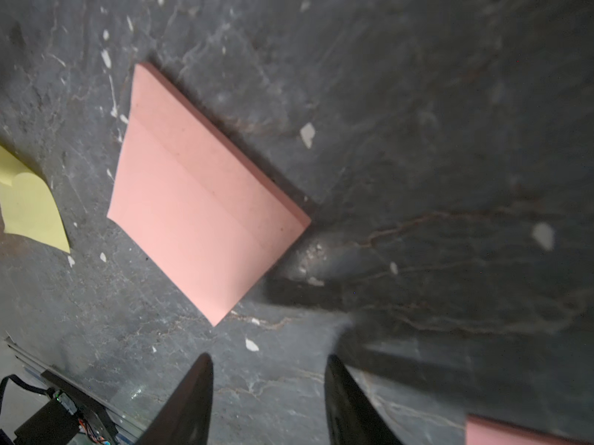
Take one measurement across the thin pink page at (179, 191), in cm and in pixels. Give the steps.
Real size ≈ 7.9 cm
Edges: (124, 138), (264, 274)
Size in the image = √((264 - 124)² + (274 - 138)²) = 195 px
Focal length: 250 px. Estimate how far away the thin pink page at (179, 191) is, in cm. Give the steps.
Depth = focal length × real size / size in the image = 250 × 7.9 / 195 = 10.1 cm
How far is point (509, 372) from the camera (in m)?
0.073
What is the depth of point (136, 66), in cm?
8.9
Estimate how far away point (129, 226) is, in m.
0.130
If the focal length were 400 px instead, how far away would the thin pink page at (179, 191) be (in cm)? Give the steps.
Depth = focal length × real size / size in the image = 400 × 7.9 / 195 = 16.2 cm
